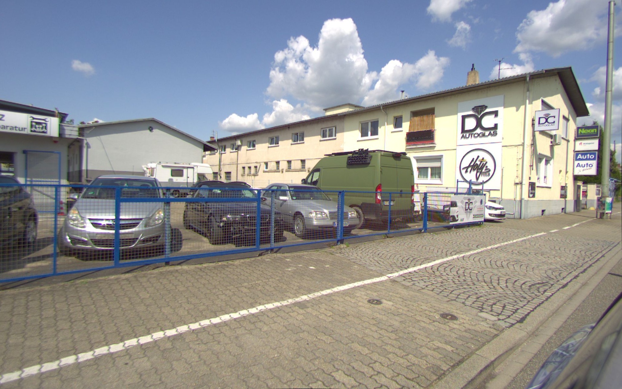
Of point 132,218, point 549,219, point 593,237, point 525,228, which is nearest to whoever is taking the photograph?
point 132,218

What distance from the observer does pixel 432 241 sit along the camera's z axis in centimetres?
863

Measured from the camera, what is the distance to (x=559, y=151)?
2027 centimetres

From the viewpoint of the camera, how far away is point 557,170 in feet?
65.5

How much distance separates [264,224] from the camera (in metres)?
6.59

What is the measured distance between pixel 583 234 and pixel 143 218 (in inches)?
546

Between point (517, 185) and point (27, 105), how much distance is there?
76091 mm

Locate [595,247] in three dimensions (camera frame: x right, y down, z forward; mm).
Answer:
(7928, 1493, 8821)

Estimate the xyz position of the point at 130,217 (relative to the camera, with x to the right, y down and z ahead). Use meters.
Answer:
(-2.59, 0.37, 4.70)

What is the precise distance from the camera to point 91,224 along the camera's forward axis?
5.22 meters

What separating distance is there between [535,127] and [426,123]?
591 cm

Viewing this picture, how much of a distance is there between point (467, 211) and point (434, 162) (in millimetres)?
9370

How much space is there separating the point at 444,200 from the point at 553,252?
6.98m

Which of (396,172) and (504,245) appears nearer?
(504,245)

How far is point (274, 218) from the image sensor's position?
25.2 ft

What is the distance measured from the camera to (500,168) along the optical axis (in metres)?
17.7

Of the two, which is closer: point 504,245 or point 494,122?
point 504,245

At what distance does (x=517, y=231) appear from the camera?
11304 millimetres

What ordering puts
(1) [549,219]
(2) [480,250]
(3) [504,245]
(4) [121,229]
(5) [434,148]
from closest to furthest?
(4) [121,229] < (2) [480,250] < (3) [504,245] < (1) [549,219] < (5) [434,148]

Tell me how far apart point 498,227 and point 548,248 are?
4.37 meters

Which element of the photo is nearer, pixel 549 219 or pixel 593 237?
pixel 593 237

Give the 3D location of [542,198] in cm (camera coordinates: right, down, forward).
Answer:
(1315, 42, 1795)

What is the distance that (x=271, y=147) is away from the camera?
114 ft
